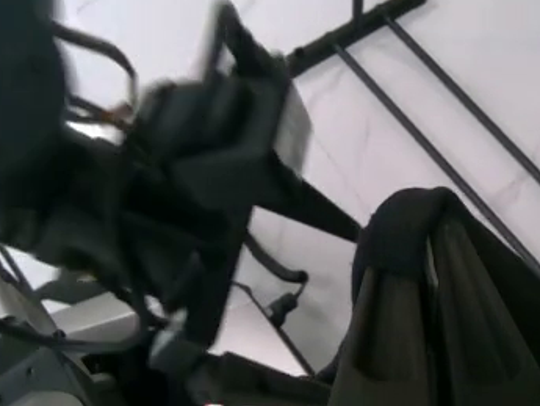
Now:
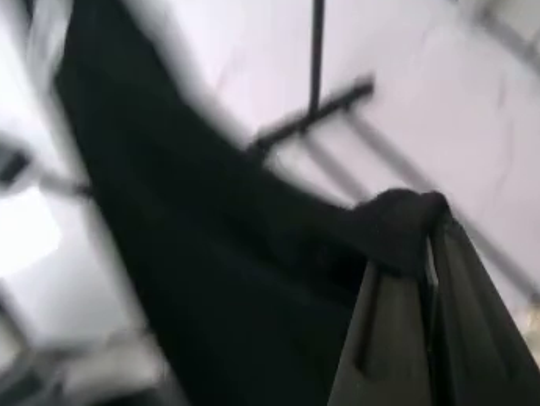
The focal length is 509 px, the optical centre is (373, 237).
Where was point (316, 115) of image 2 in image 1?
[359, 27]
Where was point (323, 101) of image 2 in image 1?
[367, 13]
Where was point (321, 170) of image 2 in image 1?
[364, 93]
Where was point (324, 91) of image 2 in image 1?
[370, 2]
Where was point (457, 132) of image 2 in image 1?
[520, 49]
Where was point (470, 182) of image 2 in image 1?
[531, 109]
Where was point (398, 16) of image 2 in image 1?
out of view
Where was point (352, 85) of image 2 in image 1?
out of view
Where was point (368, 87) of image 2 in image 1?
out of view
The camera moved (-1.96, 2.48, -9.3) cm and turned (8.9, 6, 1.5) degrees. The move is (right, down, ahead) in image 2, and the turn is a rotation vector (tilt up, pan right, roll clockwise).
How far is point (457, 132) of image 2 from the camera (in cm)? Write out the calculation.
Same point in image 1: (520, 49)
Lens distortion: small
Without the rotation = (520, 49) rotated by (-8.9, -6, -1.5) degrees = (455, 135)
Disparity in y = 135 - 132 = 3 px, too small to triangulate
Depth by eye ≈ 137.1 cm
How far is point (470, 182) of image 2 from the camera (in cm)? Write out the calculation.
Same point in image 1: (531, 109)
Lens distortion: small
Without the rotation = (531, 109) rotated by (-8.9, -6, -1.5) degrees = (469, 190)
Disparity in y = 190 - 182 = 8 px, too small to triangulate
Depth by eye ≈ 129.1 cm
